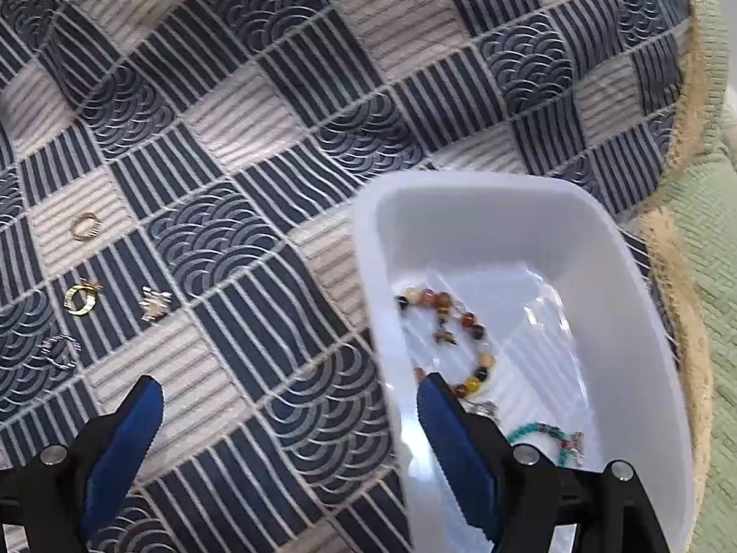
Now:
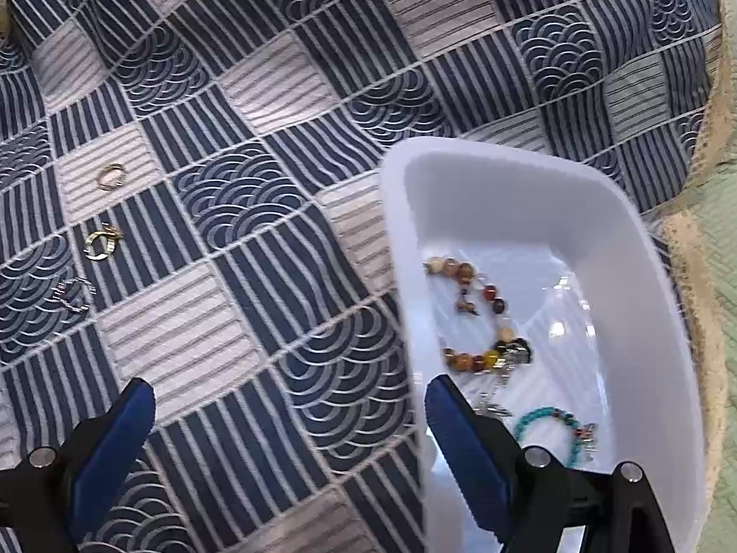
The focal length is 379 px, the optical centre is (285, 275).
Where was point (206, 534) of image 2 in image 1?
out of view
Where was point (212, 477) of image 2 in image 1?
[211, 520]
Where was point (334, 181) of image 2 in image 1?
[306, 217]
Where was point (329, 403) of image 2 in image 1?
[317, 442]
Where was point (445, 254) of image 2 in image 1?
[422, 284]
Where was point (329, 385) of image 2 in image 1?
[315, 424]
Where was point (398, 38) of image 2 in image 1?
[363, 63]
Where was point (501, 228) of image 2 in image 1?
[476, 251]
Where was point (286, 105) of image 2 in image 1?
[254, 139]
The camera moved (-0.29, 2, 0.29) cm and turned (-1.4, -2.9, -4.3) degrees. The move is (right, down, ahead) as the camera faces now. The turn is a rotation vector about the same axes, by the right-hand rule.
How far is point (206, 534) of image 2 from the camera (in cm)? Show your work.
Same point in image 1: out of view, so can't triangulate
Depth ≈ 15.2 cm
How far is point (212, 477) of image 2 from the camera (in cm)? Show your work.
Same point in image 1: (211, 520)
Lens distortion: too large to triangulate
Depth ≈ 16.6 cm
